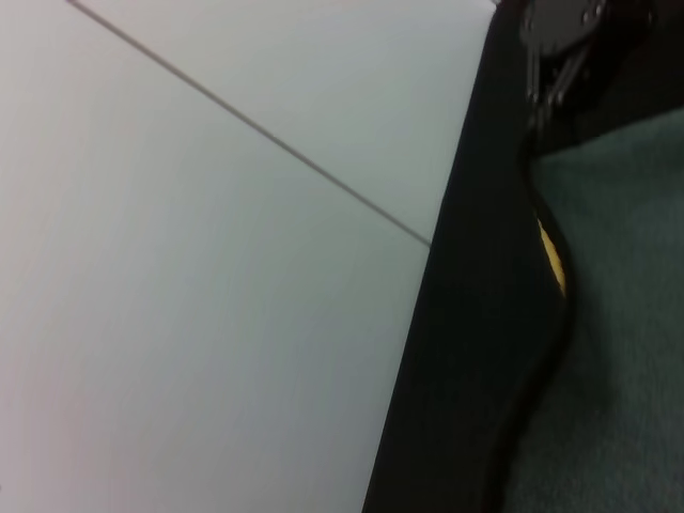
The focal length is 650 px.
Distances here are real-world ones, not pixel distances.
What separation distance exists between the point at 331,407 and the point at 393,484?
6.0cm

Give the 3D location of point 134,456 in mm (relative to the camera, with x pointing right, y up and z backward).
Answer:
(-106, -105, -348)

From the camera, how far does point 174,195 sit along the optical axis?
1.375 feet

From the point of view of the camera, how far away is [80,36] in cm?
42.9

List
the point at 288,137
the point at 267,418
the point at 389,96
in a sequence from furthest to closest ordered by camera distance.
1. the point at 389,96
2. the point at 288,137
3. the point at 267,418

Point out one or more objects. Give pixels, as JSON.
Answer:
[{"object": "towel", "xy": [621, 320]}]

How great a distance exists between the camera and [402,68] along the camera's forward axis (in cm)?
60.4

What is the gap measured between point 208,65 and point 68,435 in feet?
0.905

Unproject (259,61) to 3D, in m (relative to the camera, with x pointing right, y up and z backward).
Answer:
(-0.059, 0.154, -0.507)

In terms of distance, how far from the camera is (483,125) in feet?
1.915

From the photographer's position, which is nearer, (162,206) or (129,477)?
(129,477)

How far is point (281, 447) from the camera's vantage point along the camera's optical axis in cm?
39.3

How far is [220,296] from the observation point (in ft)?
1.339

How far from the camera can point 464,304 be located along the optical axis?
1.444ft

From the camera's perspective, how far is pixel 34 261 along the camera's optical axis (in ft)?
1.172

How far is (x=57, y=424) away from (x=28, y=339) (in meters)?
0.047

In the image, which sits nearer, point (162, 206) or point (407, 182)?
point (162, 206)

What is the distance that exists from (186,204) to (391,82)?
9.98 inches
